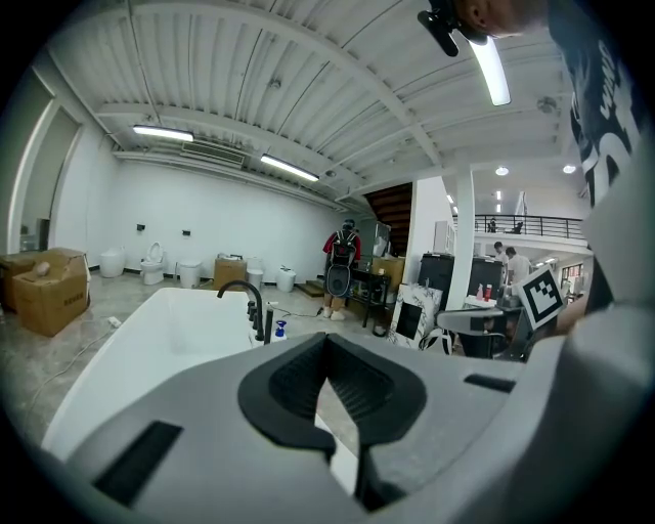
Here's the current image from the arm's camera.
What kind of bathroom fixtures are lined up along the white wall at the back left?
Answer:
Toilets
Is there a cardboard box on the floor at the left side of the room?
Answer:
Yes, there is a cardboard box on the floor at the left.
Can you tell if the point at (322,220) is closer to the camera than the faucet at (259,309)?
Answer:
Nope.
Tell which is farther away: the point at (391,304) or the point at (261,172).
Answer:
My answer is the point at (261,172).
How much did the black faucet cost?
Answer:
Can't tell from the photo
